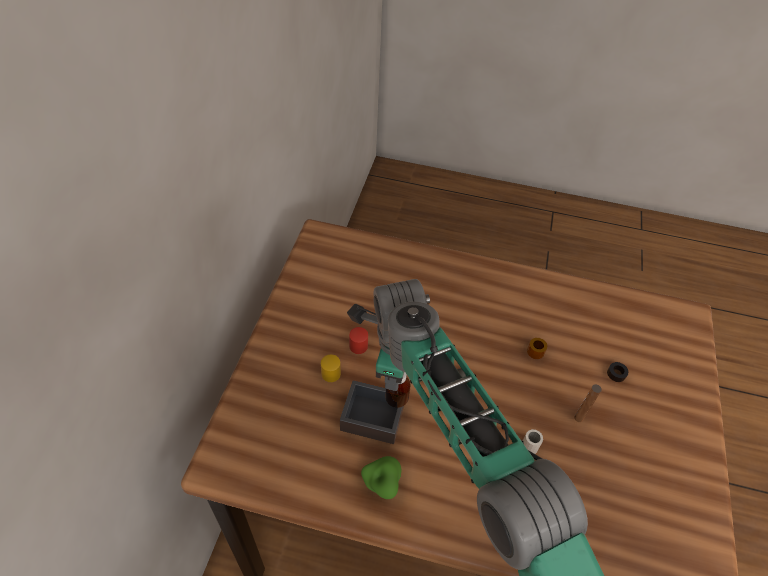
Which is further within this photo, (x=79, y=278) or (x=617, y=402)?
(x=617, y=402)

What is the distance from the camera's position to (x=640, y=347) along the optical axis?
151.0 cm

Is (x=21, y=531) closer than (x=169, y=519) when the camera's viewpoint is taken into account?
Yes

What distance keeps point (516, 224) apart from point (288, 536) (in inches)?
65.93

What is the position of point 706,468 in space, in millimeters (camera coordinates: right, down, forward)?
(682, 381, 1320)

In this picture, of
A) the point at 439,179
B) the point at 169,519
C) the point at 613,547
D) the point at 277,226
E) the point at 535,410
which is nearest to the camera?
the point at 613,547

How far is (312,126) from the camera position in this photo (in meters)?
1.964

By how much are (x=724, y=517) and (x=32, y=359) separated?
4.235 ft

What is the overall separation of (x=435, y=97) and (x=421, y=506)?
202.7 centimetres

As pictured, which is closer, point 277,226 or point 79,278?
point 79,278

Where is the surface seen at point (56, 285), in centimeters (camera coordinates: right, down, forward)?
(-47.4, -0.4, 90.3)

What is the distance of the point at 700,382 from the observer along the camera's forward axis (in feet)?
4.771

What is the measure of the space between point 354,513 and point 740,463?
161.1 centimetres

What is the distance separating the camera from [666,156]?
273.5 centimetres

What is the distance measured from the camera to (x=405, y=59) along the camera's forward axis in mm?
2696

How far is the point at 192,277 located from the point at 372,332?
0.436 meters

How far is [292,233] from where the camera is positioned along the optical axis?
2007 mm

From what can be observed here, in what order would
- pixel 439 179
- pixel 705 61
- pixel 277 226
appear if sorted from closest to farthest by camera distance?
pixel 277 226 < pixel 705 61 < pixel 439 179

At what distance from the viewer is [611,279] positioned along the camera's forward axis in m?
2.681

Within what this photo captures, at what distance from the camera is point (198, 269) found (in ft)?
4.485

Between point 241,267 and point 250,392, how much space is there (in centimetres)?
37.7

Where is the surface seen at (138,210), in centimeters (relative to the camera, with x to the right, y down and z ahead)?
(-42.3, -13.3, 107.5)

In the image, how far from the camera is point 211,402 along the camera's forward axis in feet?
5.332
